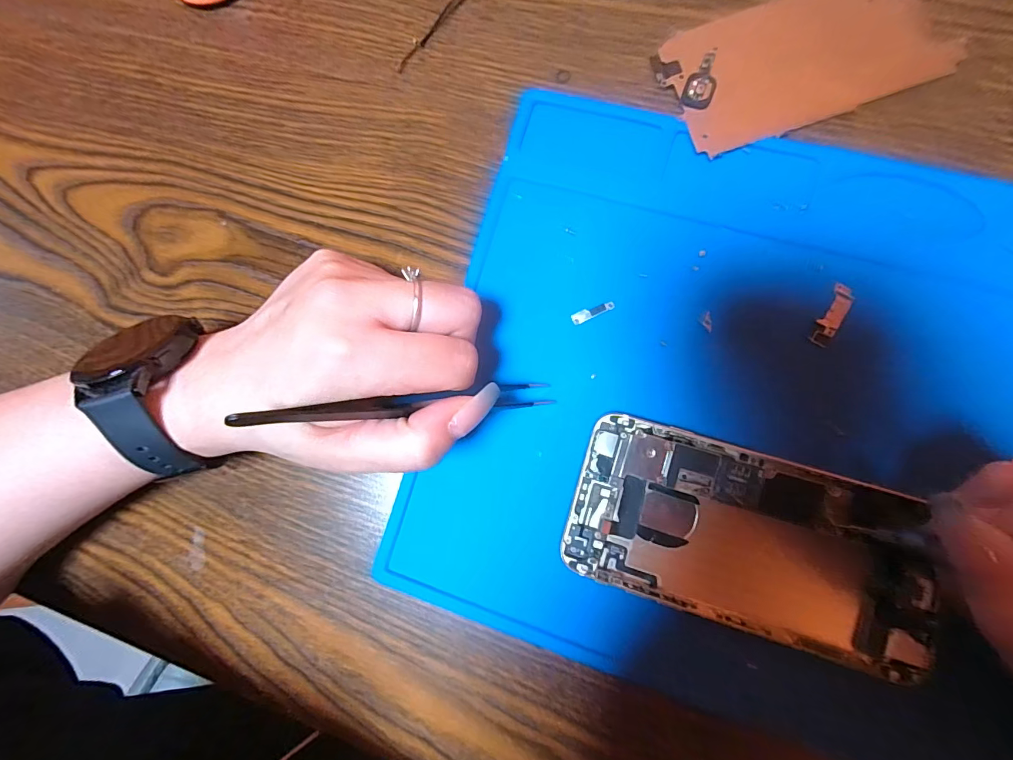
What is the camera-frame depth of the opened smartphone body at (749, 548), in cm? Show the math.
Edge pixels: (574, 494), (937, 599)
Real size across the line of sight ≈ 14.8 cm
Size in the image = √((937 − 574)² + (599 − 494)²) = 378 px
Focal length ≈ 430 px
Depth = focal length × real size / size in the image = 430 × 14.8 / 378 = 16.8 cm
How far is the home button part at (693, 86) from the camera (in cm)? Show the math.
Edge pixels: (656, 80), (716, 80)
Real size across the line of sight ≈ 2.6 cm
Size in the image = 716 − 656 = 60 px
Depth = focal length × real size / size in the image = 430 × 2.6 / 60 = 18.6 cm
